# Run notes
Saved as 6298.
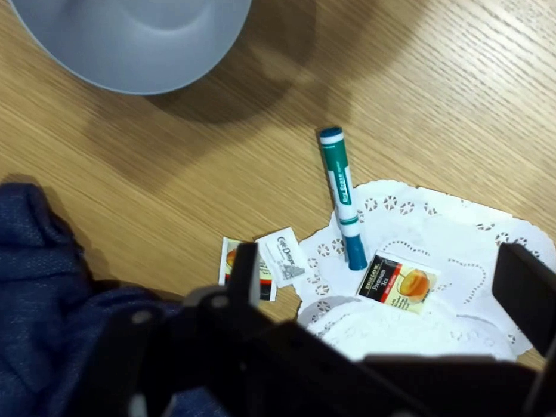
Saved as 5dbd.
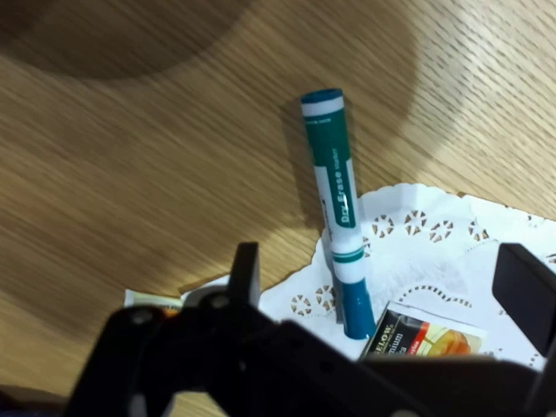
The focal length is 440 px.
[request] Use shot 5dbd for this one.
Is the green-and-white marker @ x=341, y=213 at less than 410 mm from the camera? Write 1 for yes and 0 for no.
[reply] 1
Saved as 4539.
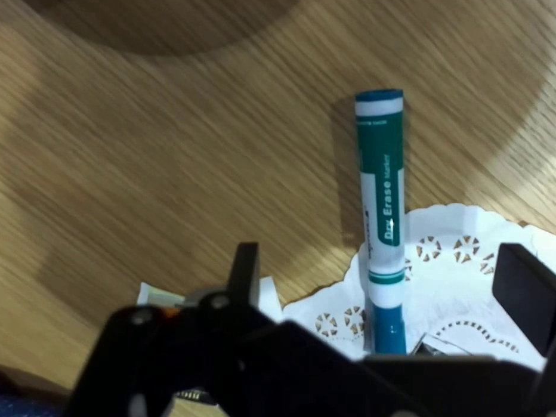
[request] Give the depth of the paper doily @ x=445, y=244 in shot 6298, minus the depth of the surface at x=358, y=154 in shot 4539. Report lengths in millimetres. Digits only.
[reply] 203
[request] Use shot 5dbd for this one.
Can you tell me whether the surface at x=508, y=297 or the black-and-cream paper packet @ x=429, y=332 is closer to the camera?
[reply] surface at x=508, y=297
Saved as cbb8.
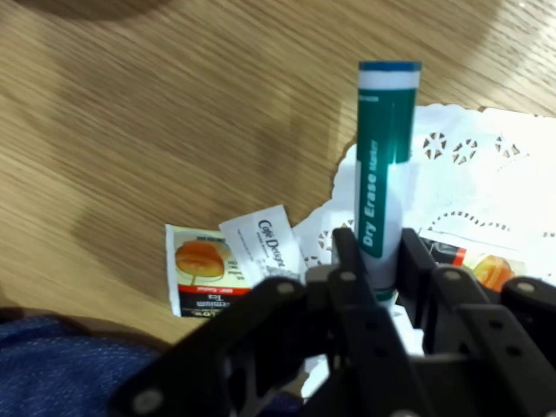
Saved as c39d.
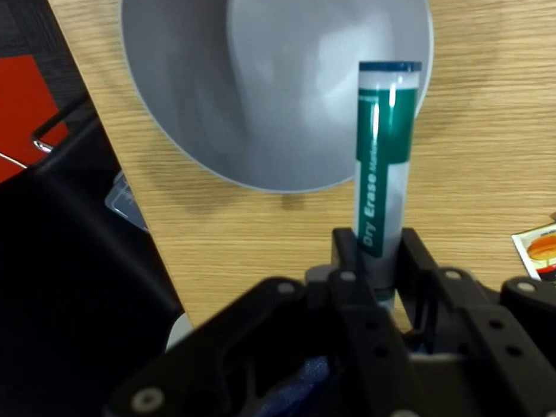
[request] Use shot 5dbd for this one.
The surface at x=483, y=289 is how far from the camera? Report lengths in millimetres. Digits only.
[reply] 245
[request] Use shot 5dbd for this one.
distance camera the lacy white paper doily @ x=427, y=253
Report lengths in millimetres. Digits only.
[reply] 236
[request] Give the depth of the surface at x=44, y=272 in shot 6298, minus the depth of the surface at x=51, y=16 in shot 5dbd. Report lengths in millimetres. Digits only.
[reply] 213
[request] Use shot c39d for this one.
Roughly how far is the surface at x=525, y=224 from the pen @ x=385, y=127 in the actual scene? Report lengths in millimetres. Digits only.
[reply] 264
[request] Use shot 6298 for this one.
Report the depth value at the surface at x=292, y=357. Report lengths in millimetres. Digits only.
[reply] 87
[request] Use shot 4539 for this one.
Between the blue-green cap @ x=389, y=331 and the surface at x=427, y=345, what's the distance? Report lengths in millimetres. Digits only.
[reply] 31
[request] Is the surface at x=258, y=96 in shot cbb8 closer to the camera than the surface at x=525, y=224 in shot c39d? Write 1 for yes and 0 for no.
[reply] 1
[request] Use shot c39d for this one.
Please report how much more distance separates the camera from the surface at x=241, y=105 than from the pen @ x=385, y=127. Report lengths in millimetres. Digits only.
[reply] 188
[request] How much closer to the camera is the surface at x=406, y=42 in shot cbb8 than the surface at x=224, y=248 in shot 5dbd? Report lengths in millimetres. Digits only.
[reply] 33
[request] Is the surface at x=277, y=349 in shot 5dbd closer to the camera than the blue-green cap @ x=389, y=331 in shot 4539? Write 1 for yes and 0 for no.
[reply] 1
